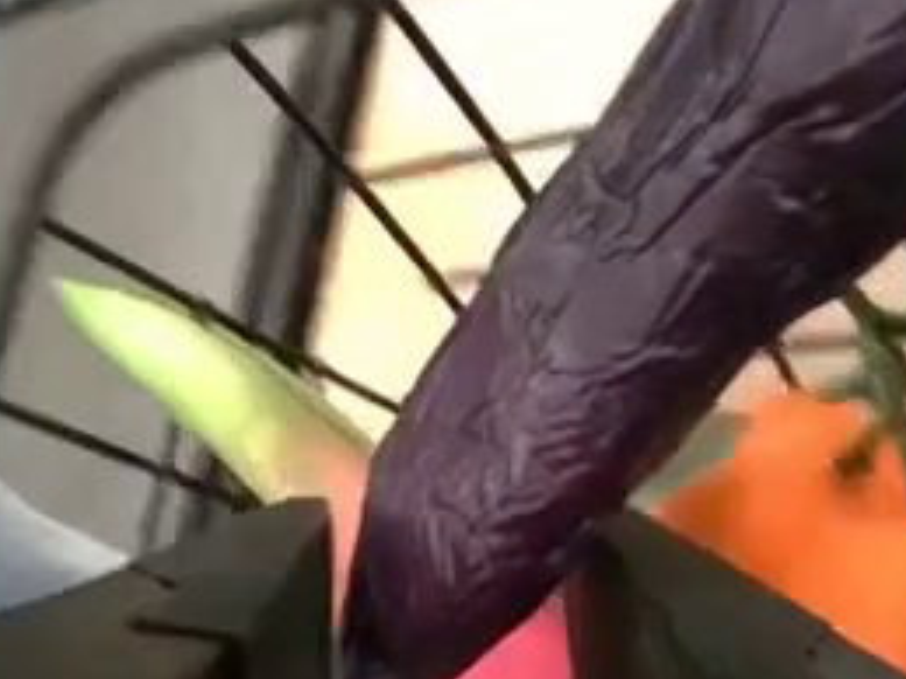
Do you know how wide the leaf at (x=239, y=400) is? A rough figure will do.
15 mm
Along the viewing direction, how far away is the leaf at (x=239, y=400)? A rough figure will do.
160 mm
